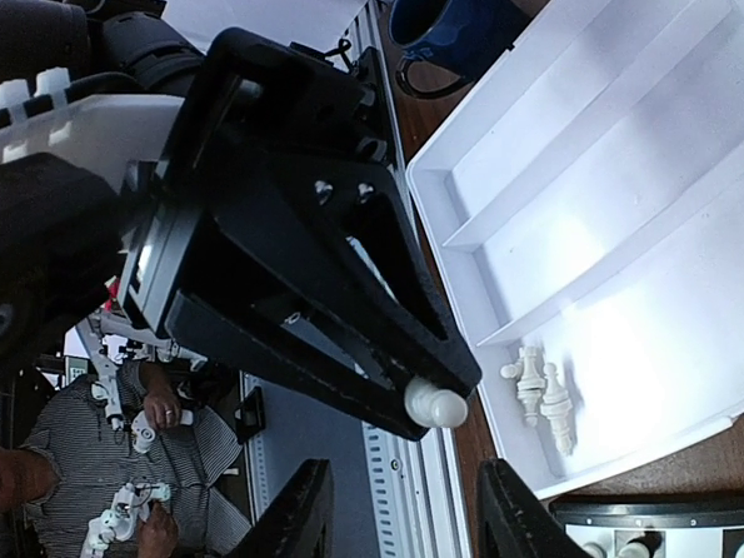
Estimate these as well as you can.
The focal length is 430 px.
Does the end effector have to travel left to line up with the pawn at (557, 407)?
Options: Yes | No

No

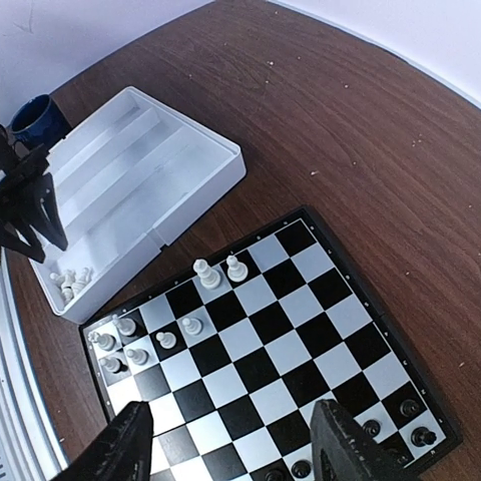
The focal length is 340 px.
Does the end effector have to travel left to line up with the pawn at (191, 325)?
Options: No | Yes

Yes

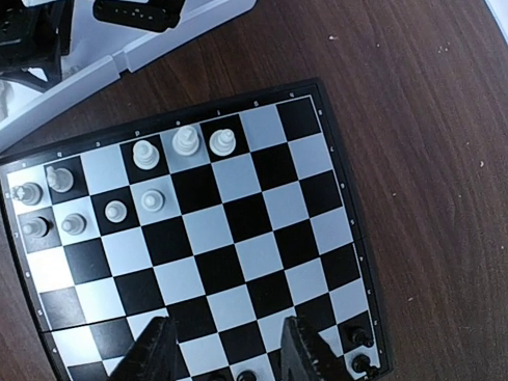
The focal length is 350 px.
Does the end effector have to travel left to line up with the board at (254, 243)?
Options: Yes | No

No

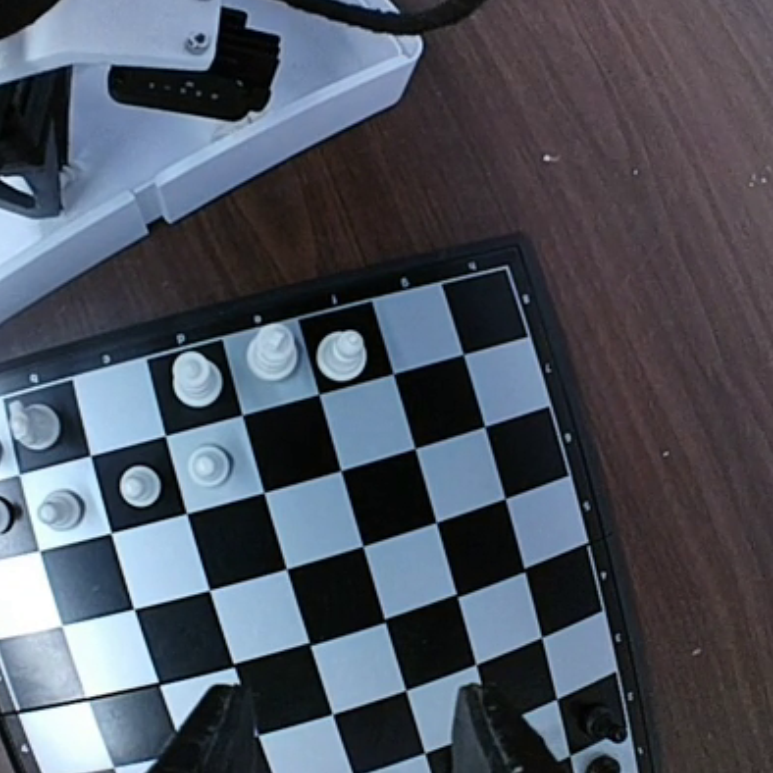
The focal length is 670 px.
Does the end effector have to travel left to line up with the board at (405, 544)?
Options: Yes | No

No

